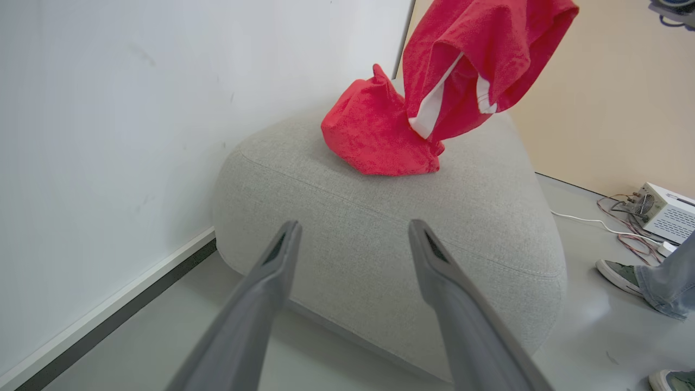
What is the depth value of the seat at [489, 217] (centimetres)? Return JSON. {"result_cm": 35.5}
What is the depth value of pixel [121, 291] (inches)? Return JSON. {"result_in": 17.5}
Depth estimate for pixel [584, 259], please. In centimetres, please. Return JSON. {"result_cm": 91.7}
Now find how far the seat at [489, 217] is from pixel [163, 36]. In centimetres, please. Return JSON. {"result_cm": 52.3}
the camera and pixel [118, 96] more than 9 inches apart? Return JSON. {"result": true}
